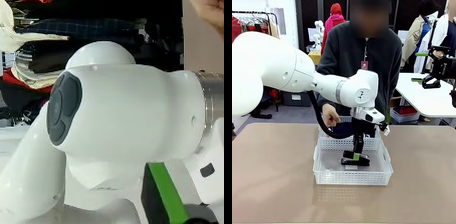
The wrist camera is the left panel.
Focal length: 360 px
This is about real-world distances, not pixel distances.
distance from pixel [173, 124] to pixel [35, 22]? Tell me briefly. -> The distance is about 166.2cm.
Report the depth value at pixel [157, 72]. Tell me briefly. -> Roughly 32.9cm.
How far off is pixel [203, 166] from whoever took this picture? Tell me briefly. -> The camera is 34.7cm from pixel [203, 166].
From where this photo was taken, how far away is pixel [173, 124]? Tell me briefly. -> That's 32.1cm.
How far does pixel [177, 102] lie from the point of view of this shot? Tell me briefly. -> 32.1cm or so.
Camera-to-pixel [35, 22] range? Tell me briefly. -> I'd say 184.6cm.
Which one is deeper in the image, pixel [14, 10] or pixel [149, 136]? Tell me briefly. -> Pixel [14, 10], I'd say.
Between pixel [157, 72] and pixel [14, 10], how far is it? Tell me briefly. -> Roughly 168.3cm in a straight line.
